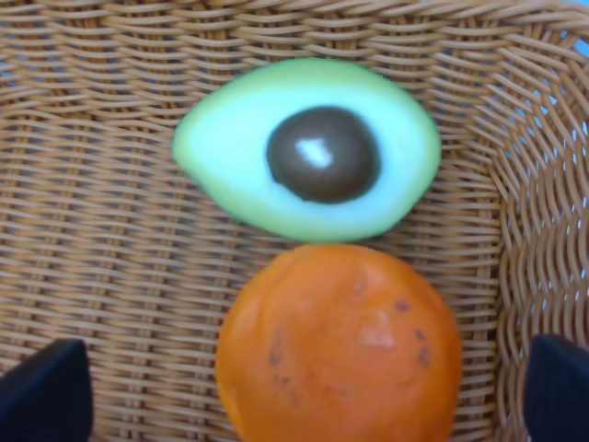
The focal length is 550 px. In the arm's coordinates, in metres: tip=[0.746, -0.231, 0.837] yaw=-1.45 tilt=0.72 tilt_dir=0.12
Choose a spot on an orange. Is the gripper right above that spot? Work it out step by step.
Orange: at (340, 345)
Spot straight below the gripper: (311, 377)
Error right in the image ≈ 0.009 m
Error up in the image ≈ 0.008 m
Image right, in the arm's axes = (cos(yaw), sin(yaw)) = (cos(-1.45), sin(-1.45)) = (0.121, -0.993)
Image up, in the arm's axes = (-sin(yaw), cos(yaw)) = (0.993, 0.121)
Move = error right × image right + error up × image up = 0.009 × (0.121, -0.993) + 0.008 × (0.993, 0.121) = (0.009, -0.008) m
New position = tip + move = (0.746, -0.231) + (0.009, -0.008) = (0.755, -0.239) m
Length of the move = √(0.009² + (-0.008)²) = 0.012 m
Lined up (within 0.02 m)? 0.012 < 0.02, so yes
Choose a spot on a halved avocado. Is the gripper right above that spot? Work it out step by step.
Halved avocado: at (308, 148)
Spot straight below the gripper: (311, 377)
Error right in the image ≈ 0.000 m
Error up in the image ≈ 0.070 m
Image right, in the arm's axes = (cos(yaw), sin(yaw)) = (cos(-1.45), sin(-1.45)) = (0.121, -0.993)
Image up, in the arm's axes = (-sin(yaw), cos(yaw)) = (0.993, 0.121)
Move = error right × image right + error up × image up = 0.000 × (0.121, -0.993) + 0.070 × (0.993, 0.121) = (0.070, 0.008) m
New position = tip + move = (0.746, -0.231) + (0.070, 0.008) = (0.816, -0.223) m
Length of the move = √(0.070² + 0.008²) = 0.070 m
Lined up (within 0.02 m)? 0.070 ≥ 0.02, so no
